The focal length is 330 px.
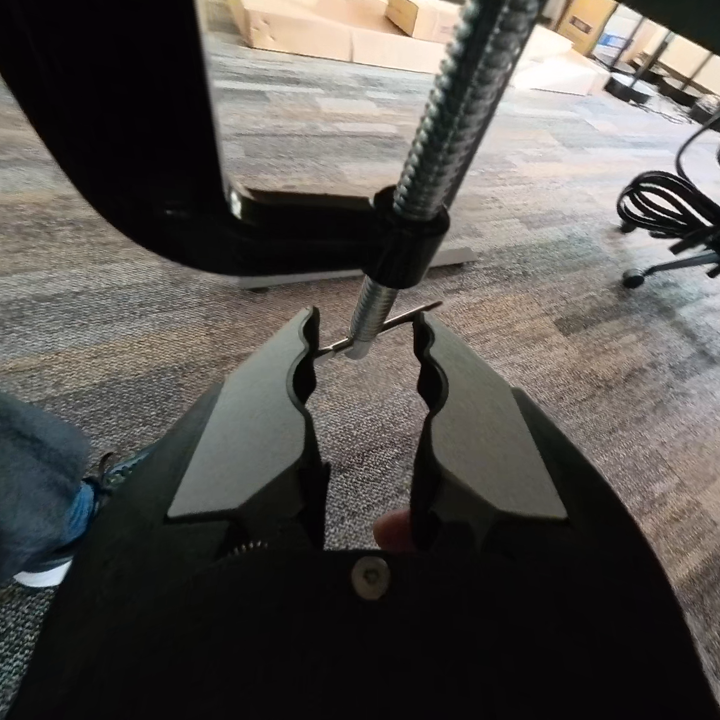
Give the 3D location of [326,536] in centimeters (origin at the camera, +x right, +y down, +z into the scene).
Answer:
(-5.4, 30.6, 59.3)

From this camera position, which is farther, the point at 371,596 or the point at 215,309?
the point at 215,309

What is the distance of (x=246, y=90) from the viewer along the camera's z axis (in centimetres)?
135.3

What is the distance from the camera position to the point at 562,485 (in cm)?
6.8

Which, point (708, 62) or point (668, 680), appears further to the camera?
point (708, 62)

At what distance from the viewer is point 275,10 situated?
1530mm

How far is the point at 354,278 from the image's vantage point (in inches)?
36.21

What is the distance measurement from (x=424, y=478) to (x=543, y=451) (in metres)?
0.028

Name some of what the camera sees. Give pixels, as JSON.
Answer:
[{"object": "thin handle pin", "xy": [409, 316]}]

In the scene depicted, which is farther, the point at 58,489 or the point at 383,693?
the point at 58,489

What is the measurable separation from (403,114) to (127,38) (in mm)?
1881

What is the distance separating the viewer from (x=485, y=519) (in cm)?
6.4

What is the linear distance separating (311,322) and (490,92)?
8.5cm

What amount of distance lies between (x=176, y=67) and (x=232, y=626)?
7.8 centimetres

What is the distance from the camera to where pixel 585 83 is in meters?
2.269

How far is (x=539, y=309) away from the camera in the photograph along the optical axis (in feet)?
3.290

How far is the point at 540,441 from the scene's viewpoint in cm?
7.8

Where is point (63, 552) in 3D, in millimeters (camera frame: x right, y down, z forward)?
(-396, 257, 474)
